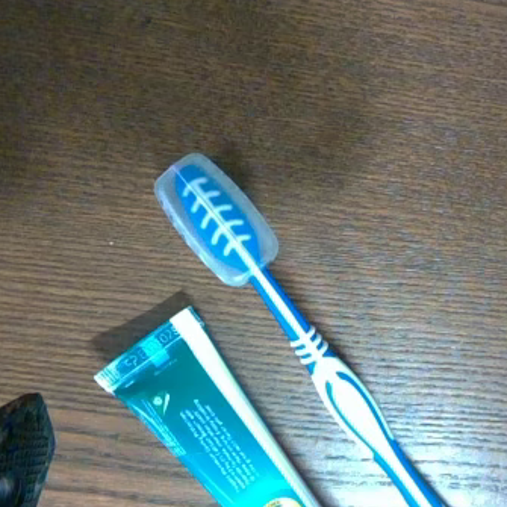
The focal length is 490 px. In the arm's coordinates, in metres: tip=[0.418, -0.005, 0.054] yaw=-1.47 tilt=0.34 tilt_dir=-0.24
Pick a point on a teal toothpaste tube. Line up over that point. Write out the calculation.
Teal toothpaste tube: at (171, 380)
Spot straight below the gripper: (264, 331)
Error right in the picture ≈ -0.027 m
Error up in the picture ≈ -0.012 m
Picture right, in the arm's axes = (cos(yaw), sin(yaw)) = (cos(-1.47), sin(-1.47)) = (0.101, -0.995)
Picture up, in the arm's axes = (-sin(yaw), cos(yaw)) = (0.995, 0.101)
Move = error right * picture right + error up * picture up = -0.027 * (0.101, -0.995) + (-0.012) * (0.995, 0.101) = (-0.015, 0.026) m
New position = tip + move = (0.418, -0.005) + (-0.015, 0.026) = (0.403, 0.021) m
Distance to move = sqrt((-0.015)^2 + 0.026^2) = 0.030 m
Lined up before moving (within 0.02 m)? 0.030 >= 0.02, so no
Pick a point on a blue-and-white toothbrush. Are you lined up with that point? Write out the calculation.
Blue-and-white toothbrush: at (215, 215)
Spot straight below the gripper: (264, 331)
Error right in the picture ≈ -0.013 m
Error up in the picture ≈ 0.038 m
Picture right, in the arm's axes = (cos(yaw), sin(yaw)) = (cos(-1.47), sin(-1.47)) = (0.101, -0.995)
Picture up, in the arm's axes = (-sin(yaw), cos(yaw)) = (0.995, 0.101)
Move = error right * picture right + error up * picture up = -0.013 * (0.101, -0.995) + 0.038 * (0.995, 0.101) = (0.036, 0.017) m
New position = tip + move = (0.418, -0.005) + (0.036, 0.017) = (0.454, 0.012) m
Distance to move = sqrt(0.036^2 + 0.017^2) = 0.040 m
Lined up (within 0.02 m)? 0.040 >= 0.02, so no
